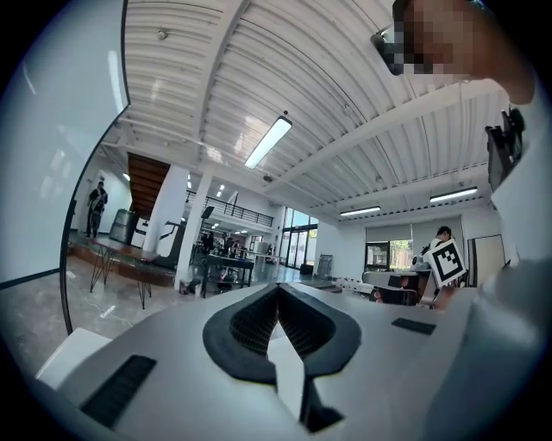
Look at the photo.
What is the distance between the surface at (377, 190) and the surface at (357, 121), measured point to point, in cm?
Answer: 215.4 centimeters
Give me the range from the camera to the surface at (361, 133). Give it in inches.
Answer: 53.0 inches
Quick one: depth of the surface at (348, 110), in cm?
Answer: 122.4 centimeters
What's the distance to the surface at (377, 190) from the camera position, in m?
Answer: 2.786 meters
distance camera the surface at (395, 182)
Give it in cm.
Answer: 227.6 centimeters
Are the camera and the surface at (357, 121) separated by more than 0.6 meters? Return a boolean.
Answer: true
